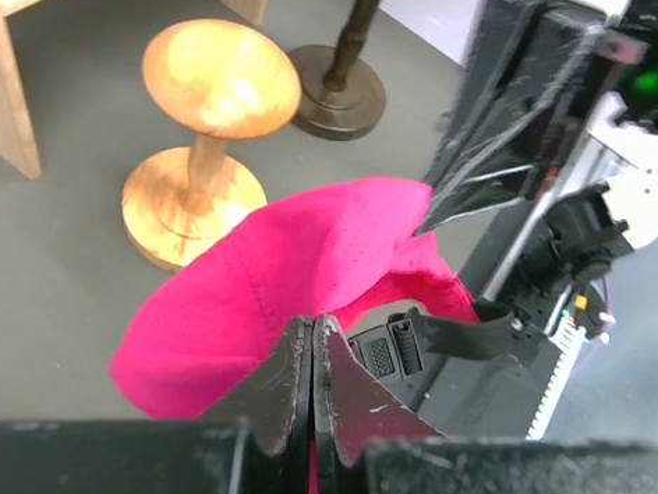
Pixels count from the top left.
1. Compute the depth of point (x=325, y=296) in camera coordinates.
15.7 centimetres
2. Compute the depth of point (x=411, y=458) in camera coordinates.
3.3 centimetres
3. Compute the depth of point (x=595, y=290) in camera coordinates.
71.5 centimetres
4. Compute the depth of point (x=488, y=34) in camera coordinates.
27.2 centimetres
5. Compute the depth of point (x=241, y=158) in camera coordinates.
65.5 centimetres
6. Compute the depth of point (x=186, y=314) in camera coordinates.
19.5 centimetres
